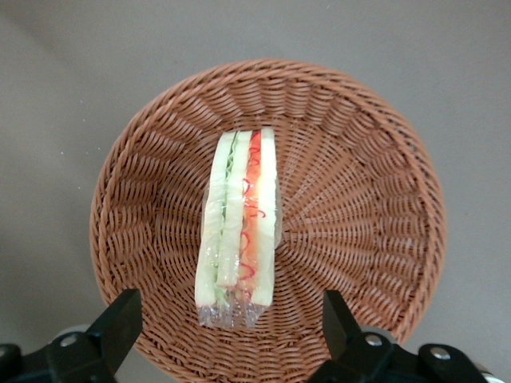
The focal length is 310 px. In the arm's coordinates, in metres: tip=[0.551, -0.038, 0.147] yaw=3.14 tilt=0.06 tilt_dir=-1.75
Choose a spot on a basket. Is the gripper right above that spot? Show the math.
Basket: at (364, 225)
Going straight down, the gripper lands at: (236, 279)
Offset right in the picture ~ 0.117 m
Offset up in the picture ~ 0.007 m
Picture right, in the arm's axes = (cos(yaw), sin(yaw)) = (cos(3.14), sin(3.14)) = (-1.000, 0.002)
Picture up, in the arm's axes = (-sin(yaw), cos(yaw)) = (-0.002, -1.000)
Move = offset right * picture right + offset up * picture up = 0.117 * (-1.000, 0.002) + 0.007 * (-0.002, -1.000) = (-0.117, -0.007) m
Target = tip + move = (0.551, -0.038) + (-0.117, -0.007) = (0.434, -0.045) m
Distance to move = sqrt((-0.117)**2 + (-0.007)**2) = 0.117 m
Lined up (within 0.02 m)? 0.117 >= 0.02, so no
